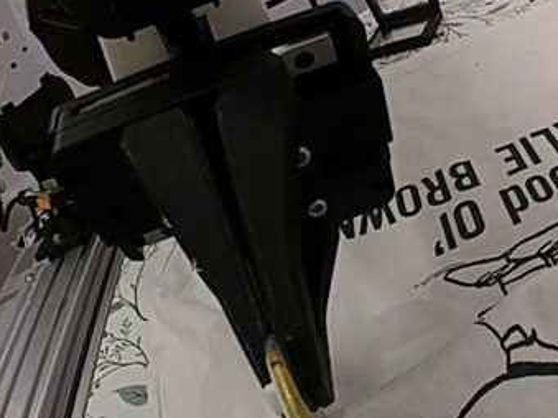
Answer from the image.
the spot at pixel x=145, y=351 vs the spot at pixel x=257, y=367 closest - The spot at pixel x=257, y=367
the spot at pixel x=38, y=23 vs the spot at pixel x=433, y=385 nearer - The spot at pixel x=433, y=385
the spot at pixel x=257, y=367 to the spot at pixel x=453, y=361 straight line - 12.3 cm
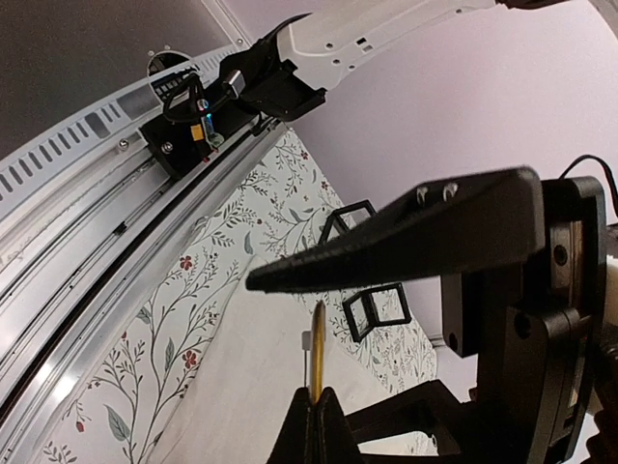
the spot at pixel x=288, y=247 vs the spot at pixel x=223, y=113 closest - The spot at pixel x=223, y=113
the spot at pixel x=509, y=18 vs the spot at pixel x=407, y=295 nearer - The spot at pixel x=509, y=18
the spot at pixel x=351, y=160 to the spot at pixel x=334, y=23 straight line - 36.6 cm
